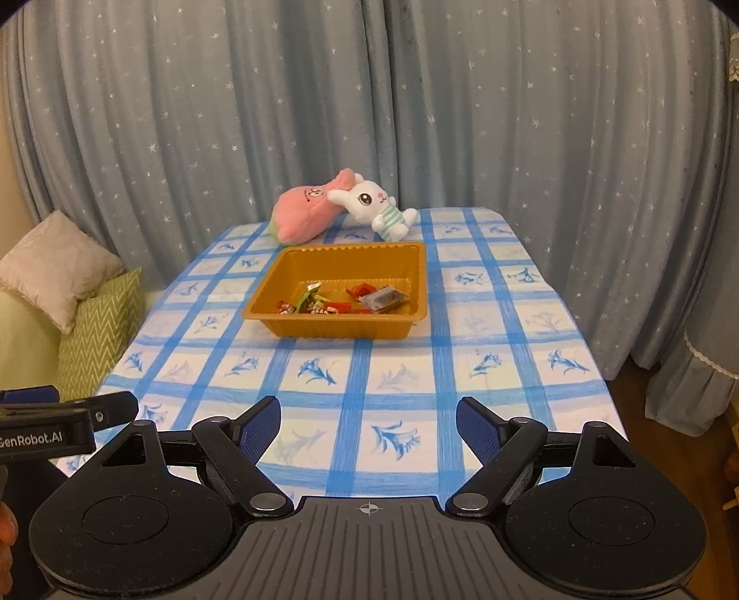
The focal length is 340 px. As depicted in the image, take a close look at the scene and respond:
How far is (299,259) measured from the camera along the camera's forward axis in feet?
2.118

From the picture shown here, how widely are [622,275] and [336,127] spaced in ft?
3.554

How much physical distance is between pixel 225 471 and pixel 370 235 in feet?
2.602

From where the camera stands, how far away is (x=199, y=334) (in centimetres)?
57.2

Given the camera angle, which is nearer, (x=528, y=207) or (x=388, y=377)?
(x=388, y=377)

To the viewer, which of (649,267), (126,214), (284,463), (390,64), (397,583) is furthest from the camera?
(126,214)

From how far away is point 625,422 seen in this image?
110.0 centimetres

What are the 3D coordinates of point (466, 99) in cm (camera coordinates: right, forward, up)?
(26.9, 78.4, 60.5)

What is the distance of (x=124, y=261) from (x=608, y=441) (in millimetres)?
1520

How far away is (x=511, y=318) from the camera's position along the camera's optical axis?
521 mm

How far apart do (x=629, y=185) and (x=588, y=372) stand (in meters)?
0.861

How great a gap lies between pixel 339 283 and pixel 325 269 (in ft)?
0.119

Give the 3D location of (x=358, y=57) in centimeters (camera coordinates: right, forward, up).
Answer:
(-2.5, 68.1, 65.5)

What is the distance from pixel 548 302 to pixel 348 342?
348mm

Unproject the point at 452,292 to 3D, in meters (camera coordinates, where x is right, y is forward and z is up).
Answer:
(0.148, 0.592, 0.047)

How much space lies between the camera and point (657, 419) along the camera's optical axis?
1048 mm

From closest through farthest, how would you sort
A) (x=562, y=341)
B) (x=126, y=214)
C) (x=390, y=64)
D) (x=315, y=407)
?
(x=315, y=407) < (x=562, y=341) < (x=390, y=64) < (x=126, y=214)

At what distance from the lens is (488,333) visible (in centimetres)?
50.0

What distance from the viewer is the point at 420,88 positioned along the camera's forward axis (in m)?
0.742

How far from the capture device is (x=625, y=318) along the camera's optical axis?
41.96 inches

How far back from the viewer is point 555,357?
0.439 metres

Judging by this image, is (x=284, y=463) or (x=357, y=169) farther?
(x=357, y=169)

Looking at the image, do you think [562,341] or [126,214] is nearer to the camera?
[562,341]
